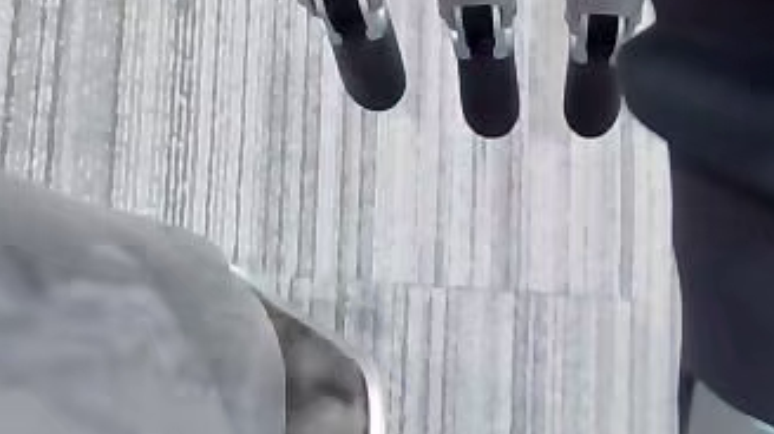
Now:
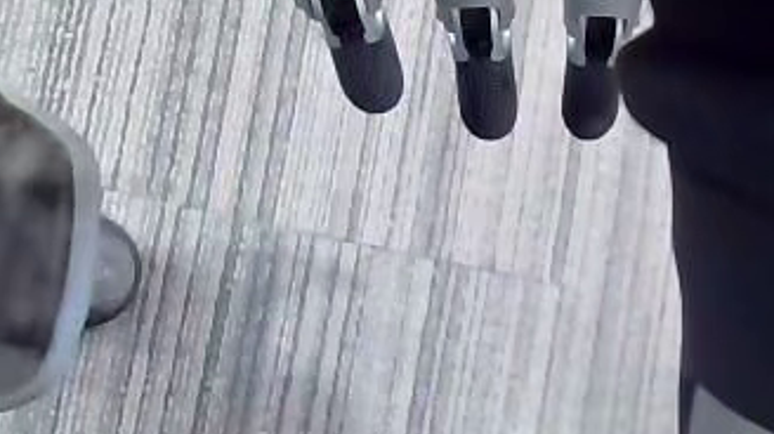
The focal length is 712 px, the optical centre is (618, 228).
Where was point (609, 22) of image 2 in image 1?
on the gripper
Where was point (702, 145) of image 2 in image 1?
on the gripper
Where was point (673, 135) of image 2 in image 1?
on the gripper
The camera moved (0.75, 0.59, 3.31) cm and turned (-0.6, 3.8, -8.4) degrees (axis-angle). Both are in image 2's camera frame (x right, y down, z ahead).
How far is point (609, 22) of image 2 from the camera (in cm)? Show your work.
Match in image 1: it moves with the camera, so can't triangulate
Depth by eye ≈ 13.8 cm
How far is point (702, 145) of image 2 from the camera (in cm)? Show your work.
Match in image 1: it moves with the camera, so can't triangulate
Depth by eye ≈ 6.2 cm
